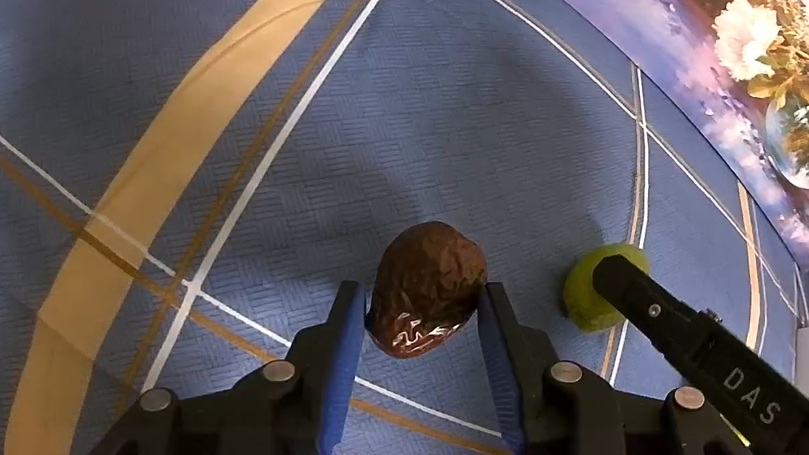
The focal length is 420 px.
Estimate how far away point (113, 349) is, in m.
0.099
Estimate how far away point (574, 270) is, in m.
0.184
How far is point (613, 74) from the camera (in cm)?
27.7
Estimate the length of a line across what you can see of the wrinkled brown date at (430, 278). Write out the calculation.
True size ≈ 4.4 cm
Edge pixels: (401, 359), (450, 225)
Apparent size = √((450 - 401)² + (359 - 225)²) = 143 px
